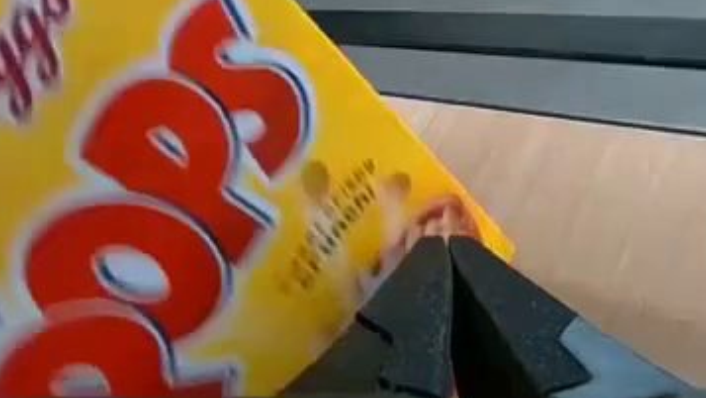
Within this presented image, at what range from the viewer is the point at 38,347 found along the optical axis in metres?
0.078

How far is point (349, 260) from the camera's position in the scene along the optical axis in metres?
0.108

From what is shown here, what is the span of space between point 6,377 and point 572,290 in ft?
0.328

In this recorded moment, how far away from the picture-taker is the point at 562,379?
0.062 m

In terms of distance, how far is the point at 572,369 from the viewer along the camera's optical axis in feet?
0.209

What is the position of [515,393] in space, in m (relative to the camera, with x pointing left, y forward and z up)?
(-0.017, 0.068, -0.020)

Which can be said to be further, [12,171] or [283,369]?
[283,369]

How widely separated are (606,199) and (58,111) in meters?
0.108

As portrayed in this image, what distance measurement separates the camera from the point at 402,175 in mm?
113

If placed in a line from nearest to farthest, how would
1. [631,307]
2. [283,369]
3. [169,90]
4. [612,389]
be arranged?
[612,389]
[169,90]
[283,369]
[631,307]

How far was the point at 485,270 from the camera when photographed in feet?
0.293

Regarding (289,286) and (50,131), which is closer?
(50,131)

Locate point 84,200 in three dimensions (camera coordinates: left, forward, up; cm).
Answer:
(3.2, 7.8, 0.0)

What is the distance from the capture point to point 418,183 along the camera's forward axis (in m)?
0.117

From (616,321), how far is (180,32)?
0.095 metres

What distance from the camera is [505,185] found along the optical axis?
0.153 metres

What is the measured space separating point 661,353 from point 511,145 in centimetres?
6.1

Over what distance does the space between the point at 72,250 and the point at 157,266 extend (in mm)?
11

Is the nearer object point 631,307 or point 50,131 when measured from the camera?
point 50,131

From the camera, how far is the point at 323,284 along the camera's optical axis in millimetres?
105

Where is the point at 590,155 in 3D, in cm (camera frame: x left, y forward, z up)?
(-5.4, 14.4, 1.0)

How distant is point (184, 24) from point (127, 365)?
0.144 ft

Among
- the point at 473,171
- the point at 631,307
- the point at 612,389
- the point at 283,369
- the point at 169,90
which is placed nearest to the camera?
the point at 612,389
